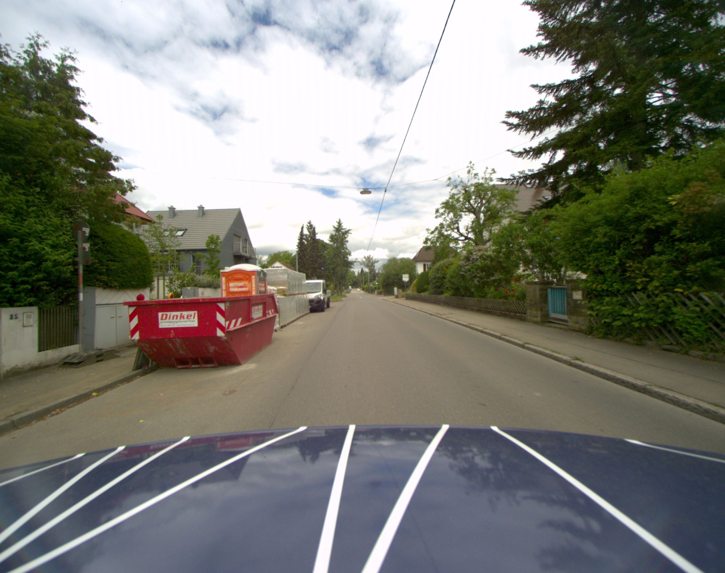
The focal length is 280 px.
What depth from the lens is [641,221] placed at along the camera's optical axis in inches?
222

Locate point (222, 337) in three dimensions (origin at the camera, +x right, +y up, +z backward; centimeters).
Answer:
(-252, -93, -489)

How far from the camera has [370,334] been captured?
9133 mm

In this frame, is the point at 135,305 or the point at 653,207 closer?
the point at 653,207

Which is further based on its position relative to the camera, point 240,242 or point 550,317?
point 240,242

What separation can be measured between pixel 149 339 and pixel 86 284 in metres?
2.84

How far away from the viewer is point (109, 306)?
6.58 m

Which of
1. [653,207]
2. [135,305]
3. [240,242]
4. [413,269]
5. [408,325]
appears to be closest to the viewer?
[653,207]

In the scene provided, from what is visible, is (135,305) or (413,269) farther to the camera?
(413,269)

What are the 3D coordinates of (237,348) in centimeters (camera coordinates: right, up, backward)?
(-247, -122, -535)

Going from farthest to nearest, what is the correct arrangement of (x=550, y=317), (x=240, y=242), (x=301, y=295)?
(x=240, y=242) > (x=301, y=295) > (x=550, y=317)

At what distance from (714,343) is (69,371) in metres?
11.4

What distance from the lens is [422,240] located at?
2469 cm

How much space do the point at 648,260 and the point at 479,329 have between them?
447cm

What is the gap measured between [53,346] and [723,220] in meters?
12.5

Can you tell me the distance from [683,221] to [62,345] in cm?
1220

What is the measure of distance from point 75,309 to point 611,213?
11235 millimetres

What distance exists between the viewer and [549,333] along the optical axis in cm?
805

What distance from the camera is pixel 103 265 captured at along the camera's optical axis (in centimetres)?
631

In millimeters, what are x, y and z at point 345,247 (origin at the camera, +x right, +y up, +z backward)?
(-2267, 5174, -36587)

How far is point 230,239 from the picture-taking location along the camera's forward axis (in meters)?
29.7

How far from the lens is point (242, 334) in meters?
5.47

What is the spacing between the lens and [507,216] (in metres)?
26.3
